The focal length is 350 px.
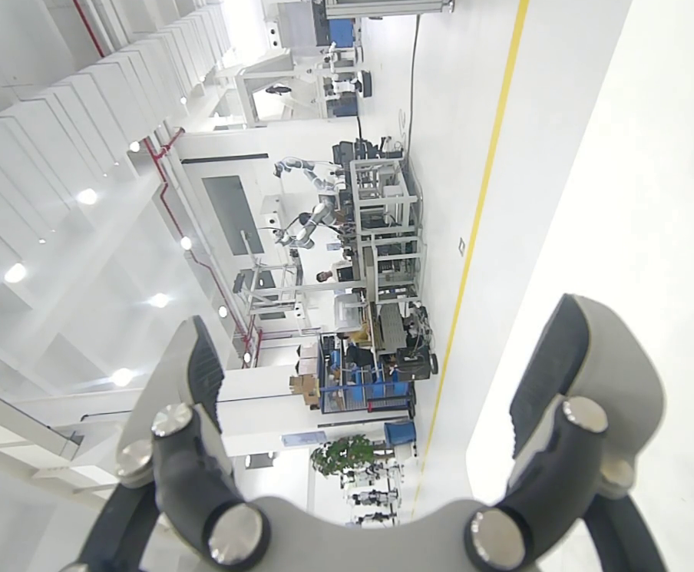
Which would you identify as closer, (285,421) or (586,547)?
(586,547)

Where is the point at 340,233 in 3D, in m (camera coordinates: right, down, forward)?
(-0.054, -0.634, 4.280)

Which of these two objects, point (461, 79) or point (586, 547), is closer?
point (586, 547)

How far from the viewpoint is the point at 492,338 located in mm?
2265

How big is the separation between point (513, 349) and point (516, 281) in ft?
5.05

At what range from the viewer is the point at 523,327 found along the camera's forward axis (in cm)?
46.4

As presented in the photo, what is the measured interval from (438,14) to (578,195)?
327.9 cm

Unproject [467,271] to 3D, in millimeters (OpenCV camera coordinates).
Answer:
(995, -113, 2718)

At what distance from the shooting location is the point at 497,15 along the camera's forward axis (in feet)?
5.88

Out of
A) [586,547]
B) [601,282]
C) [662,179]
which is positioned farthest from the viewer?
[586,547]

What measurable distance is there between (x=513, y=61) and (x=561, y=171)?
0.73m

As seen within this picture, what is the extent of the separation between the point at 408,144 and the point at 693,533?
15.484ft

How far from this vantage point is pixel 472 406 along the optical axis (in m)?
2.81

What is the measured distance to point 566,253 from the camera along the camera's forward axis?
1.151ft

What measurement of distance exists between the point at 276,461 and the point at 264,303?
3.78m

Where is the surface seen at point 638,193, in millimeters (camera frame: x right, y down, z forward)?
(228, -72, 252)

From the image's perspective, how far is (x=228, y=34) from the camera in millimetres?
6407

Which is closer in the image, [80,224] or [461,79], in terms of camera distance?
[461,79]

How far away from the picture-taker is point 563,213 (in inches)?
13.86

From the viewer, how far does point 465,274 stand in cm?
275.8

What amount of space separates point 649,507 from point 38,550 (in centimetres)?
644.3

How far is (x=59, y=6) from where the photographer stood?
15.554 ft

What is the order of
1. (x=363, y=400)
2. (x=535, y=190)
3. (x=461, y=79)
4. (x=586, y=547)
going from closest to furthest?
(x=586, y=547) → (x=535, y=190) → (x=461, y=79) → (x=363, y=400)
